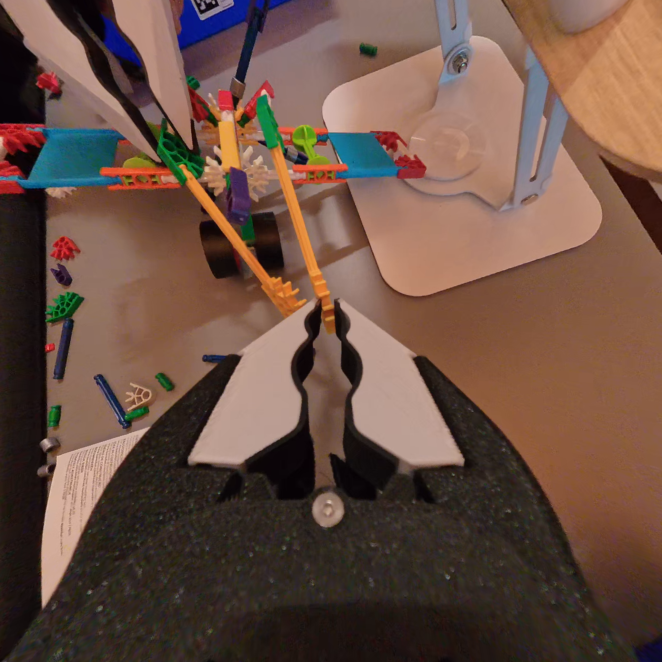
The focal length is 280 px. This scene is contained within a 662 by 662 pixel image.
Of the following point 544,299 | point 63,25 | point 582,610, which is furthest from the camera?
point 544,299

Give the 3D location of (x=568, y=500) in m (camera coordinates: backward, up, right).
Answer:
(-0.174, -0.107, 0.149)

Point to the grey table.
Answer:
[465,358]

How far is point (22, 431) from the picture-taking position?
0.227m

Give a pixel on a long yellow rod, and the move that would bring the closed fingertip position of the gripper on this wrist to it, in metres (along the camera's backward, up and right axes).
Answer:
(292, 204), offset (-0.002, 0.055, -0.022)

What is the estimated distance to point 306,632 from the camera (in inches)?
1.51

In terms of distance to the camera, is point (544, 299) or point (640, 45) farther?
point (544, 299)

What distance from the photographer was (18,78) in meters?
0.305

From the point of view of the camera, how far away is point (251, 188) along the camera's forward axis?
0.178m

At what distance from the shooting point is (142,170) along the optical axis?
156 mm

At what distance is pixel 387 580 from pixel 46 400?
0.329m

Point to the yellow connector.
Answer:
[325,304]

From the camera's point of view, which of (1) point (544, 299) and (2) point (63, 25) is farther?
(1) point (544, 299)

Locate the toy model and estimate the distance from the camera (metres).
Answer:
[229,157], 0.147 metres

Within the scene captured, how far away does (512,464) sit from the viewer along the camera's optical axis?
0.063m

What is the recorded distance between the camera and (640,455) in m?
0.174

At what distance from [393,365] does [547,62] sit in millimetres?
88

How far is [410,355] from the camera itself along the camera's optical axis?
9.5cm

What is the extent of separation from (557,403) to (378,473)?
181 millimetres

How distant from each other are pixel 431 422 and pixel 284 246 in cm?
20.9

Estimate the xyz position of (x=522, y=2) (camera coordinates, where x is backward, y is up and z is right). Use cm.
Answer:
(-7.3, 8.6, 5.0)
